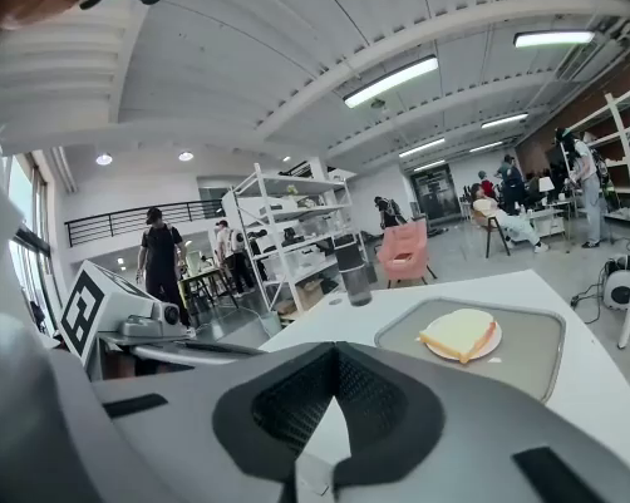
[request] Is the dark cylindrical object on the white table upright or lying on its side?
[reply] It is standing upright.
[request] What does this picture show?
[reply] A wide-angle view from a gripper shows a sandwich on a plate and tray on a white table, with a pink armchair, shelves and several people in a large workshop-like room behind it.
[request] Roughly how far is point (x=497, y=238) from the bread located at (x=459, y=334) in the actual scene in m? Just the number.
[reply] 4.14
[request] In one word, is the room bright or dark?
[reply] Bright
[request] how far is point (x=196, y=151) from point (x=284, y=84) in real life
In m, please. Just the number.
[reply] 5.63
